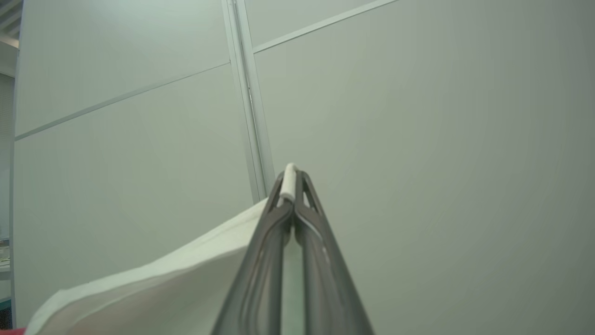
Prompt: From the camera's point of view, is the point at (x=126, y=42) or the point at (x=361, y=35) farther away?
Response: The point at (x=126, y=42).

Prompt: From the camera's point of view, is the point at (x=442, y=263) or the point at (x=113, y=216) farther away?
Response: The point at (x=113, y=216).

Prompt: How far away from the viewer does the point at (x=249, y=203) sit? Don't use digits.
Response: Sixty-three centimetres.

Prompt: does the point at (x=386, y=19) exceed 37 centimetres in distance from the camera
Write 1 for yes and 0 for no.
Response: 1

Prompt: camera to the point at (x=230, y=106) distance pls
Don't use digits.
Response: Sixty-six centimetres.

